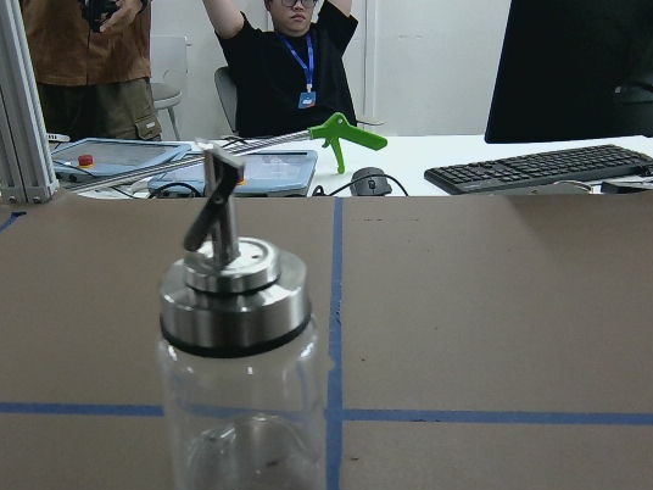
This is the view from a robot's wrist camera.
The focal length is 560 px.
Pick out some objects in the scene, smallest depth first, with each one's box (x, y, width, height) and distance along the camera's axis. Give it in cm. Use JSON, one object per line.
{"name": "black computer mouse", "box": [350, 167, 41, 29], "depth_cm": 100.6}
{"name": "blue tablet device", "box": [149, 151, 168, 46], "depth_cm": 105.3}
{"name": "green grabber tool", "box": [67, 112, 320, 81], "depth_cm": 108.4}
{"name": "blue tablet device", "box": [51, 138, 139, 45], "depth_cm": 111.8}
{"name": "gray chair", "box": [214, 66, 24, 69], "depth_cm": 202.7}
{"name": "gray chair", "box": [150, 35, 38, 105], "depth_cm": 237.8}

